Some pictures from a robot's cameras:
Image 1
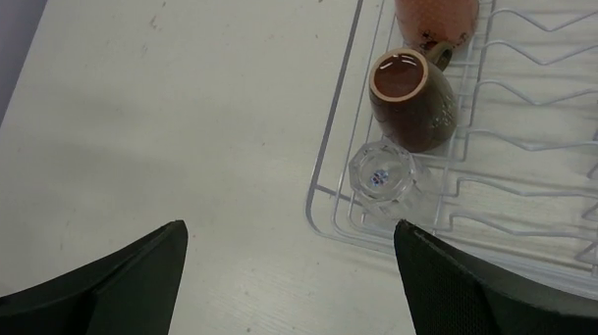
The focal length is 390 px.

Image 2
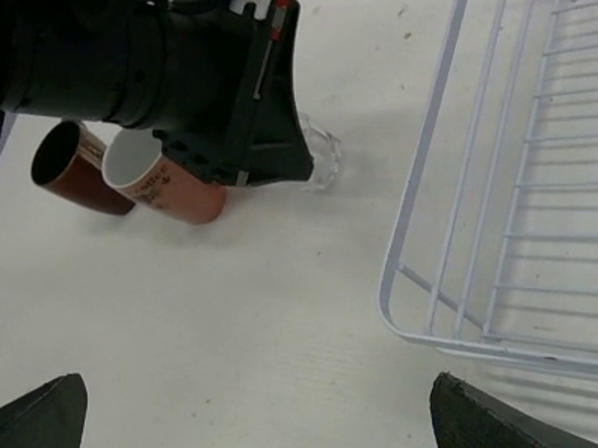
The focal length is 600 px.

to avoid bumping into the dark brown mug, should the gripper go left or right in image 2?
Right
